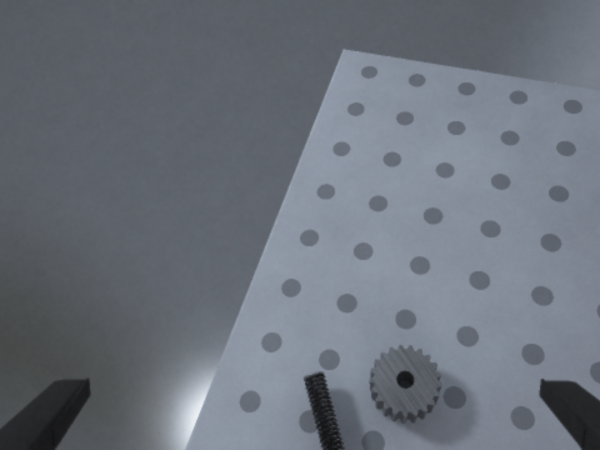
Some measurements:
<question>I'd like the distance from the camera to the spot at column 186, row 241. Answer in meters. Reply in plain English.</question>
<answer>Its depth is about 1.38 m.</answer>
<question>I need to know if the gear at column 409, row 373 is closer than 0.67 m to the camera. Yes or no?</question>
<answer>Yes</answer>
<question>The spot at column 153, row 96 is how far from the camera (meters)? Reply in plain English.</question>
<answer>It's roughly 1.61 m from the lens.</answer>
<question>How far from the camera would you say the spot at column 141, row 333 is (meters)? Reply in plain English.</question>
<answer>About 1.28 m.</answer>
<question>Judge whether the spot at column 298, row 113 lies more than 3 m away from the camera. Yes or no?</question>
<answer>No</answer>
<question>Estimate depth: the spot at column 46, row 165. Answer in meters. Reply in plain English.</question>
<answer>1.54 m from the camera.</answer>
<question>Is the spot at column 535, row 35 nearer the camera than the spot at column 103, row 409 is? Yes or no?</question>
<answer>No</answer>
